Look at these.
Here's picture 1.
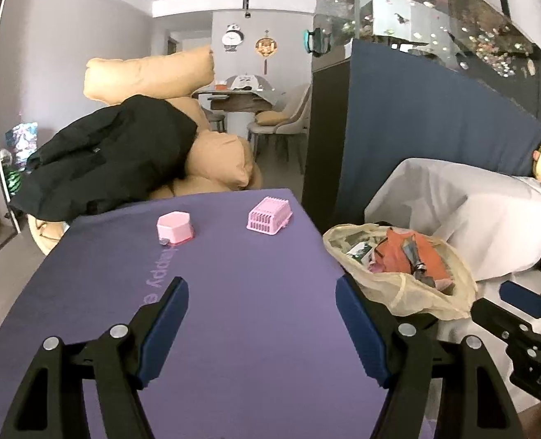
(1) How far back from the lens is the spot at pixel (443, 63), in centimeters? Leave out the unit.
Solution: 45.8
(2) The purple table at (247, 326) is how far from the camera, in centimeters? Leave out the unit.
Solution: 26.6
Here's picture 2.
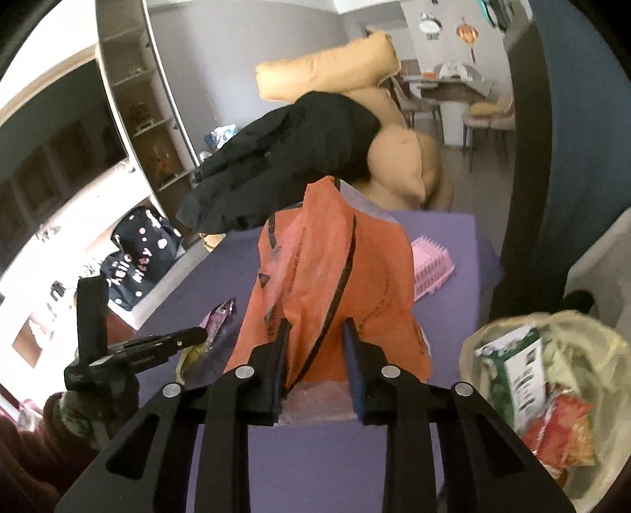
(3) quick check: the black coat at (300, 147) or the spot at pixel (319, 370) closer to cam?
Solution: spot at pixel (319, 370)
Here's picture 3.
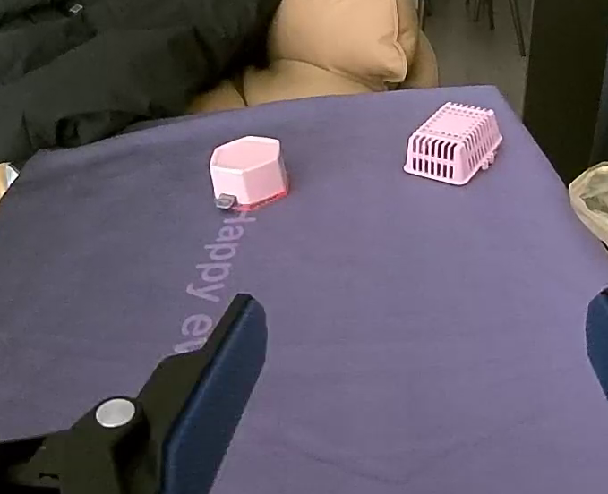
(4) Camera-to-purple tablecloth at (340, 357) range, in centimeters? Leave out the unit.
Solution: 30.1
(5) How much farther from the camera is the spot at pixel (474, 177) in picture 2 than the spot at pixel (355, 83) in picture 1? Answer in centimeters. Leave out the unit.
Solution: 111.9
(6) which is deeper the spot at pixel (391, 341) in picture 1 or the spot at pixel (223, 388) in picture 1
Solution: spot at pixel (223, 388) in picture 1
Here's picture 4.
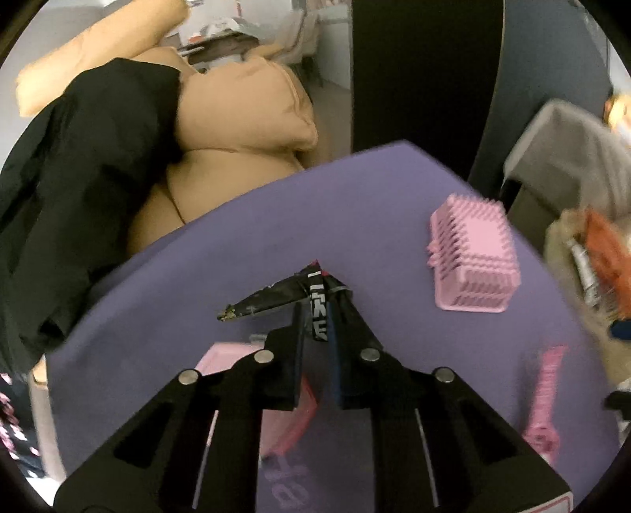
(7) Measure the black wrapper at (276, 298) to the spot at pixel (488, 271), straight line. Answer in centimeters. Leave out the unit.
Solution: 12.6
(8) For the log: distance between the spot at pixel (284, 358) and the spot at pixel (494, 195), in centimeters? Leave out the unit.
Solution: 46.2
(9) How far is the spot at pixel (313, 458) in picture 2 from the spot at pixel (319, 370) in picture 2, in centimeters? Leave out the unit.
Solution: 12.7
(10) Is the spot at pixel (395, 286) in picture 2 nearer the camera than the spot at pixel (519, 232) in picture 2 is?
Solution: yep
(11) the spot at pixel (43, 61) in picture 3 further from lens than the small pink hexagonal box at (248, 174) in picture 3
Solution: yep
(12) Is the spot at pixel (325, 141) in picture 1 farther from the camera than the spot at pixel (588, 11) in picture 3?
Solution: yep
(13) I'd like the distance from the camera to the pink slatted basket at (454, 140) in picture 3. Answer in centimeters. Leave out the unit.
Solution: 41.2
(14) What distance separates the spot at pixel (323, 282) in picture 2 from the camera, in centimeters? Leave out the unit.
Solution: 11.6
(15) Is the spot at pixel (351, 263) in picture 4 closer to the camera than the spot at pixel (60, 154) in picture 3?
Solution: yep
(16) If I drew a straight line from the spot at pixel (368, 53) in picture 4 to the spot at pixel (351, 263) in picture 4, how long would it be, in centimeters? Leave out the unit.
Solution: 56.2
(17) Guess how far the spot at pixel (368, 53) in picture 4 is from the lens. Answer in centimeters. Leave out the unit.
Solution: 42.8
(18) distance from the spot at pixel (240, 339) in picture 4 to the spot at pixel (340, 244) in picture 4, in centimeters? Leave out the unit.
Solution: 9.9
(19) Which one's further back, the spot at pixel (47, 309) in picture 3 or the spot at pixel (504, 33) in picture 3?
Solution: spot at pixel (504, 33) in picture 3
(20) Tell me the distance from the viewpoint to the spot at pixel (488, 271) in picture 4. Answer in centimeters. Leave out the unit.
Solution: 11.6
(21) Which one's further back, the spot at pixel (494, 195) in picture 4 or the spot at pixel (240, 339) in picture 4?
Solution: spot at pixel (494, 195) in picture 4
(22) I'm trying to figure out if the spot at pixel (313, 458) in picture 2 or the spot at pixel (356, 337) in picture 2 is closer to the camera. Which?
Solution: spot at pixel (356, 337) in picture 2
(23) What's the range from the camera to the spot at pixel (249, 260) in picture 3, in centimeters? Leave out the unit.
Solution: 38.5
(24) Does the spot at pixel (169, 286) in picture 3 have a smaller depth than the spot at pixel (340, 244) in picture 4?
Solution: nope
